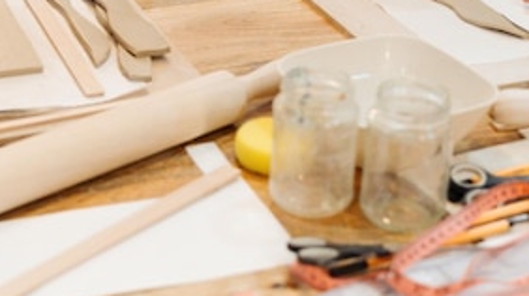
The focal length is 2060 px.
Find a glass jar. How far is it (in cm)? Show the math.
Pixel: (314, 143)
Opposite edges: (310, 216), (316, 70)
Apparent size = sqrt((316 - 310)^2 + (216 - 70)^2) = 146 px
Actual size ≈ 12.5 cm
Distance from the camera = focal length * actual size / apparent size = 2060 * 12.5 / 146 = 176.4 cm
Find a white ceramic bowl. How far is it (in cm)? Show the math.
Pixel: (402, 66)
Opposite edges: (286, 55), (496, 96)
Apparent size = sqrt((496 - 286)^2 + (96 - 55)^2) = 214 px
Actual size ≈ 20.0 cm
Distance from the camera = focal length * actual size / apparent size = 2060 * 20.0 / 214 = 192.5 cm
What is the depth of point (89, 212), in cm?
177.7
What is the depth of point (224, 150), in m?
1.869
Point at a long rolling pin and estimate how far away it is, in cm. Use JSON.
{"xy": [21, 171], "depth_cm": 175.6}
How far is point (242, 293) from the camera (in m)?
1.674
